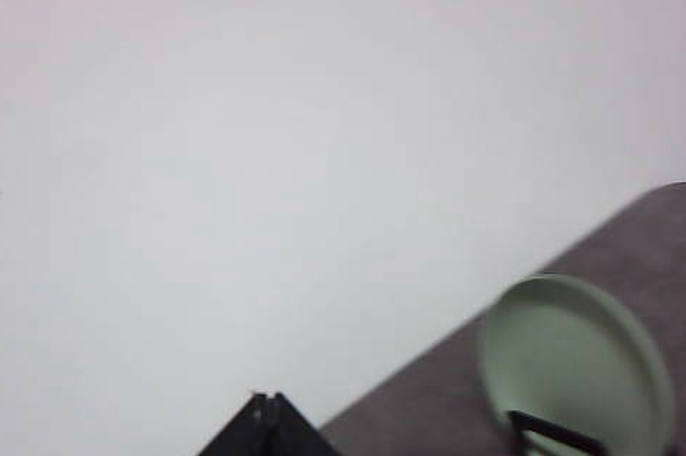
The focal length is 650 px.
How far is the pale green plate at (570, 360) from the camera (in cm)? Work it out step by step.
True span ≈ 19.3 cm
Opposite edges: (485, 315), (672, 428)
Apparent span = √((672 - 485)² + (428 - 315)²) = 218 px
Distance = focal length · true span / apparent span = 650 · 19.3 / 218 = 57.5 cm
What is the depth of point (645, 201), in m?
1.079
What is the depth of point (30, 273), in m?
0.776
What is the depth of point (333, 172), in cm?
89.4
